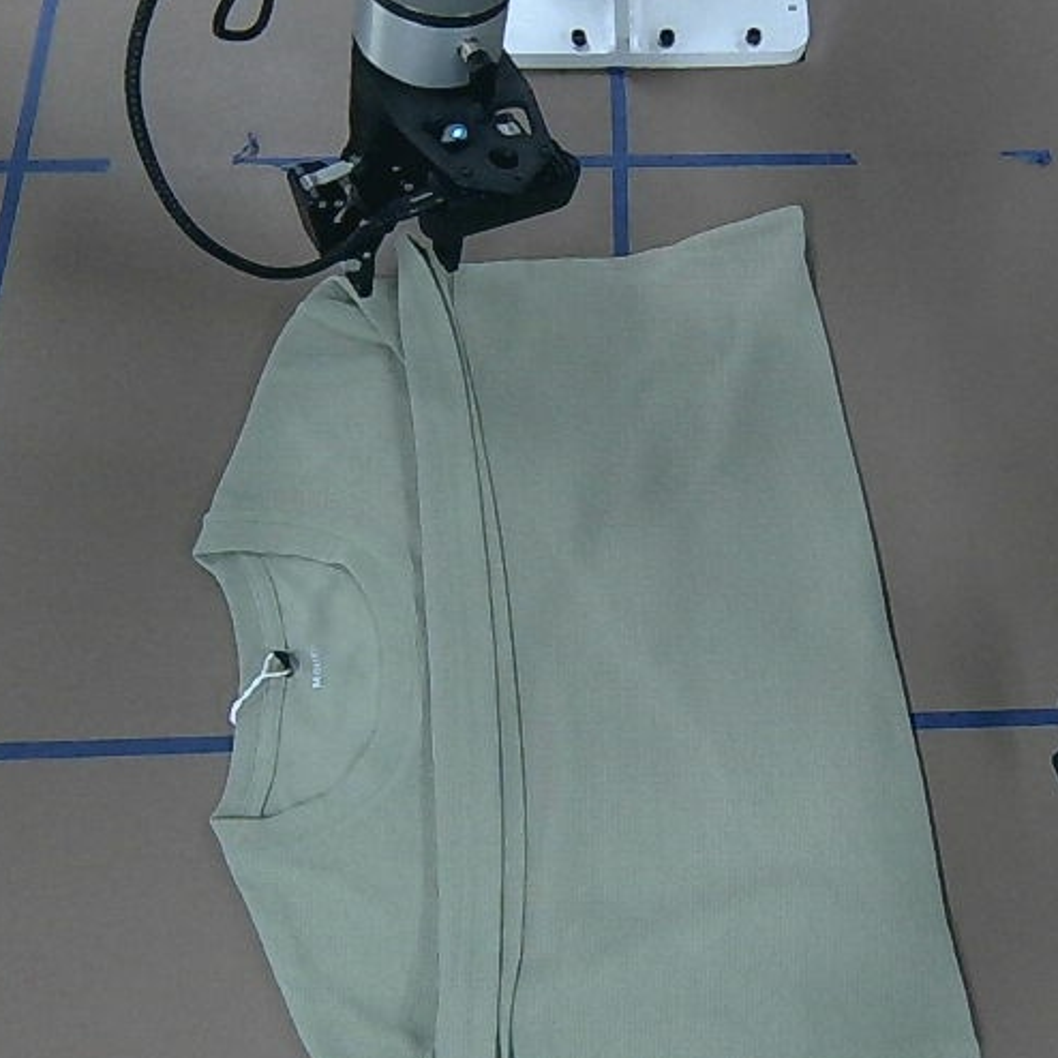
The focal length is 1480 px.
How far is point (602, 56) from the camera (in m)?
1.023
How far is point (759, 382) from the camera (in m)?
0.915
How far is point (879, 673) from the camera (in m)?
0.840
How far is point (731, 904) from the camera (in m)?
0.789
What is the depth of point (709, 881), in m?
0.792
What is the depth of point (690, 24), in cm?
102.6
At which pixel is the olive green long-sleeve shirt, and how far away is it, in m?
(570, 729), 0.825 m
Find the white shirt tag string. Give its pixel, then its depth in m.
(266, 671), 0.834 m
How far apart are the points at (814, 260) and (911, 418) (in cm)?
12.8
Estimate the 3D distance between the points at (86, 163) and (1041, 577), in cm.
67.4
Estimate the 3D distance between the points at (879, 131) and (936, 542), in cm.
31.1
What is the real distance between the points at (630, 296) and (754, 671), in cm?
25.2
